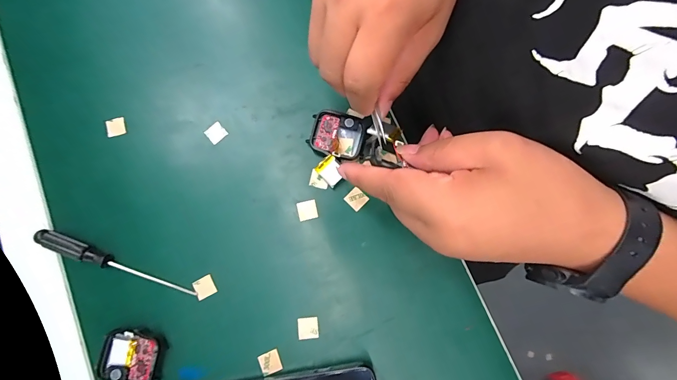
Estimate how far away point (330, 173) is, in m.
0.27
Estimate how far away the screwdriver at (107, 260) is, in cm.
25.8
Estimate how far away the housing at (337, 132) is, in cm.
27.6
